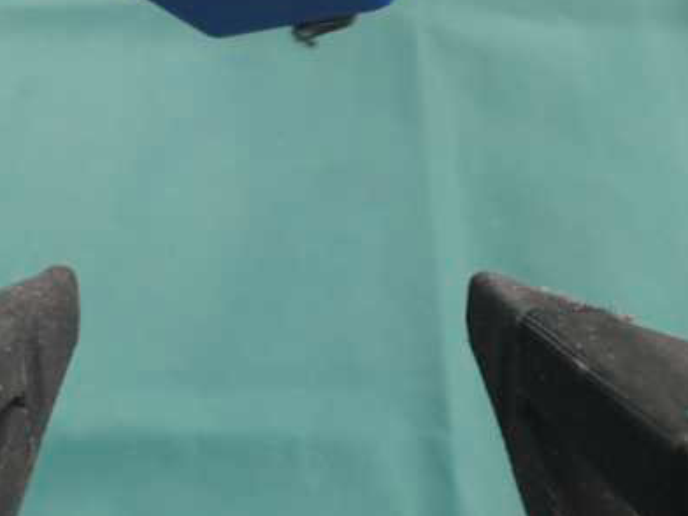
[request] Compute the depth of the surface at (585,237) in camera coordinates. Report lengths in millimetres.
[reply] 549 mm
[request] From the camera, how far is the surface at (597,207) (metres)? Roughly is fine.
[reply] 0.56 m
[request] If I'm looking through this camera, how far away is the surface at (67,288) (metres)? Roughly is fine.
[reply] 0.16 m
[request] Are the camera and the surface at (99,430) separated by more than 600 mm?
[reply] nope
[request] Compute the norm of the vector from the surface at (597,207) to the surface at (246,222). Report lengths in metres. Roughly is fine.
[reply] 0.17 m
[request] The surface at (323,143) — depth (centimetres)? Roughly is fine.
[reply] 57 cm
